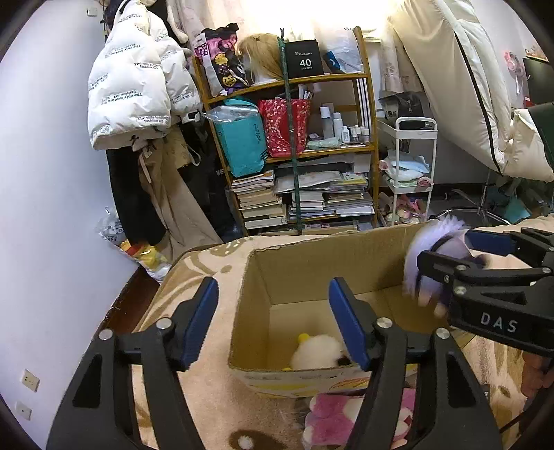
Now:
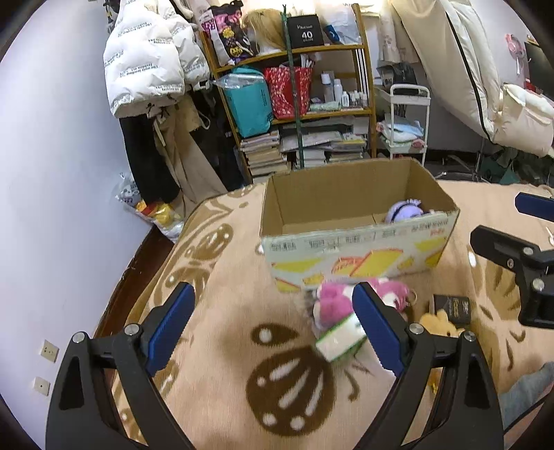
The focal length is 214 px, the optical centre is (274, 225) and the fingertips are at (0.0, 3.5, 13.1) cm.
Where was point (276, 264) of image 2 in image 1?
[255, 385]
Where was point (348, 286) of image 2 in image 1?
[350, 400]
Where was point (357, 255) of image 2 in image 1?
[364, 377]
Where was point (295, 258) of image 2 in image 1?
[281, 383]
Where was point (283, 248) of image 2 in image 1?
[263, 379]
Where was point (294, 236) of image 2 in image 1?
[278, 372]
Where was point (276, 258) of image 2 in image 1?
[254, 383]
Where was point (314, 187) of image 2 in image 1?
[309, 262]
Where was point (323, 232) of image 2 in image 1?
[317, 371]
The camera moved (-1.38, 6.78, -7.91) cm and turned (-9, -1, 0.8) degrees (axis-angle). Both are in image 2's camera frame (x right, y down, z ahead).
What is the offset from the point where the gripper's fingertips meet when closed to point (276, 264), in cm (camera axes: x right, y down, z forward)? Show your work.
In image 1: (255, 385)
Lens distortion: too large to triangulate
Depth by eye ~ 24.6 cm
Right of the camera = (x - centre x) * depth / focal length = (276 - 274) * 24.6 / 214 = 0.2 cm
Down from the camera = (y - centre y) * depth / focal length = (264 - 225) * 24.6 / 214 = 4.5 cm
Offset = (right, down, depth) - fingertips = (0.2, 4.5, 24.6) - (0.0, 3.5, 13.1) = (0.2, 1.0, 11.5) cm
If I closed now, would that point be between the fingertips? no
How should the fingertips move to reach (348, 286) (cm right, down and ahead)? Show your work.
In image 1: (350, 400)
Lens distortion: too large to triangulate
Depth by eye ~ 24.9 cm
Right of the camera ~ 9.3 cm
Down from the camera ~ 7.6 cm
Offset = (right, down, depth) - fingertips = (9.3, 7.6, 24.9) - (0.0, 3.5, 13.1) = (9.3, 4.1, 11.8) cm
If I closed now, would that point be between the fingertips? no
